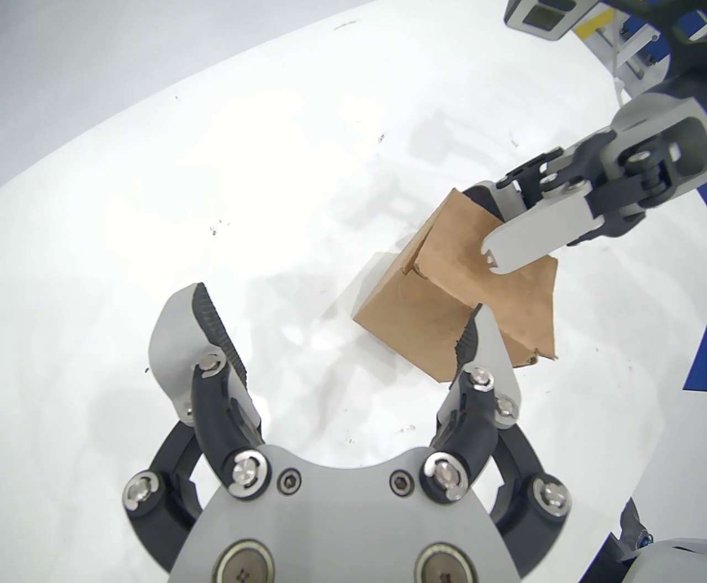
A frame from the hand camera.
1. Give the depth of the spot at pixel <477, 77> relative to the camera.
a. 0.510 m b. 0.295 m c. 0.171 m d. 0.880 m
b.
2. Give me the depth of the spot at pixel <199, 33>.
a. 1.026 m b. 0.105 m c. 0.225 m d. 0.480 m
a.
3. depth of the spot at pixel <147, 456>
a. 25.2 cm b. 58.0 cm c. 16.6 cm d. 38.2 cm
c.
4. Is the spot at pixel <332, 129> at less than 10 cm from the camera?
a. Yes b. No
b.
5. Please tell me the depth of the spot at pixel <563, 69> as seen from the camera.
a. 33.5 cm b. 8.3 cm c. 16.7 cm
a.
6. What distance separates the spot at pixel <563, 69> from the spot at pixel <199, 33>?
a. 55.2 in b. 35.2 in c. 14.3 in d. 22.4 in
a.
